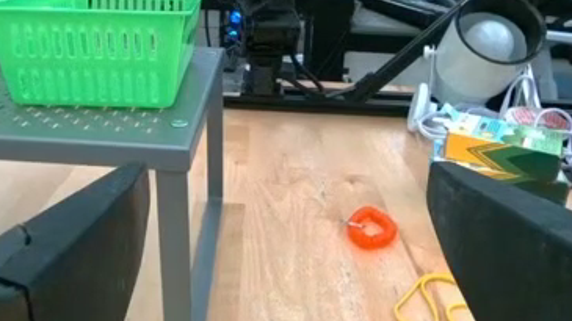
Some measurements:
Query: How should I move, left or right, to get my gripper in line with the green bin near (91, 38)?
Result: Left.
Query: How far past the fingertips, in the pointing direction, is the green bin near (91, 38), in cm?
Result: 17.1 cm.
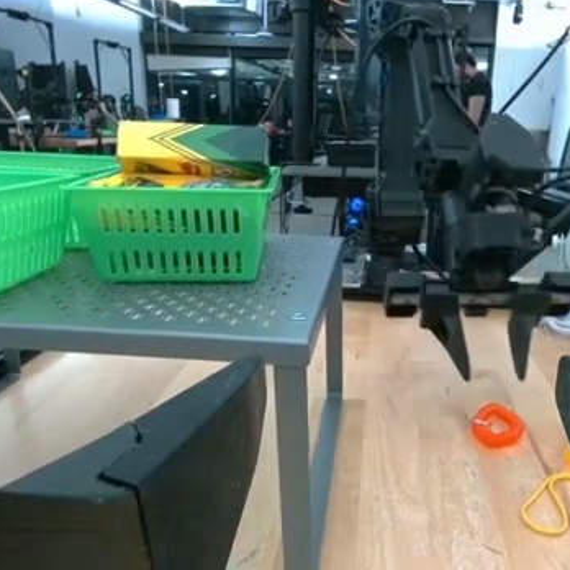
Query: How should I move, left or right, to get my gripper in line with the green bin near (166, 235)?
Result: Left.
Query: How far past the fingertips, in the pointing direction, is the yellow-green crayon box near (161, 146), in cm?
Result: 25.9 cm.
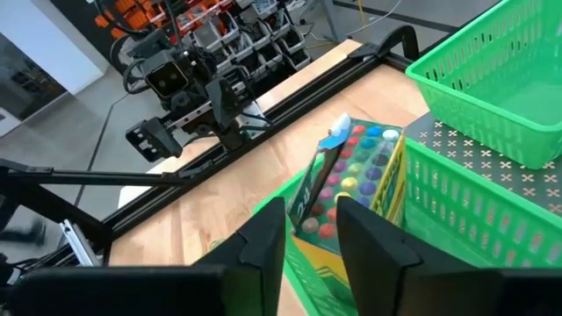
Query: How should I move, left or right, to get my gripper in line with the green bin near (486, 77)?
Result: Right.
Query: How far past the fingertips, in the pointing direction, is the yellow-green crayon box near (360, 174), in cm?
Result: 1.7 cm.
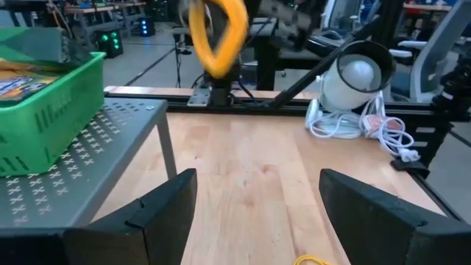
Query: How should I move, left or right, to get my gripper in line with the green bin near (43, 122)?
Result: Left.
Query: How far past the fingertips, in the pointing direction, is the green bin, in cm?
Result: 5.4 cm.
